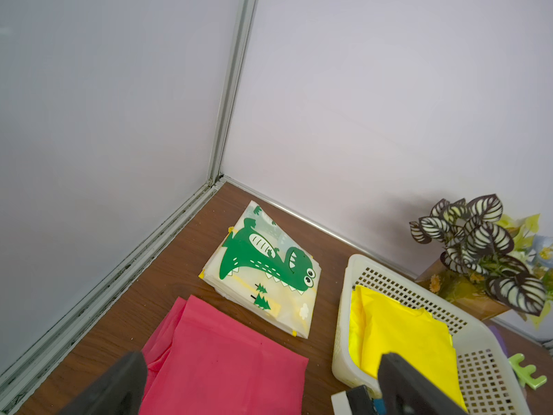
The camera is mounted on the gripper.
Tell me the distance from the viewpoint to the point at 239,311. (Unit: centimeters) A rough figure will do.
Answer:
44
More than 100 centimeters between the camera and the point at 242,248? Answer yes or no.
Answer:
No.
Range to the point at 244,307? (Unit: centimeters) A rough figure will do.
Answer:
45
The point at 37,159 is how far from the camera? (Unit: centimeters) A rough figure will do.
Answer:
24
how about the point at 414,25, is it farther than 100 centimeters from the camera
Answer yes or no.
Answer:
No.
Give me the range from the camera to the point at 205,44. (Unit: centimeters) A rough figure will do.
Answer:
45
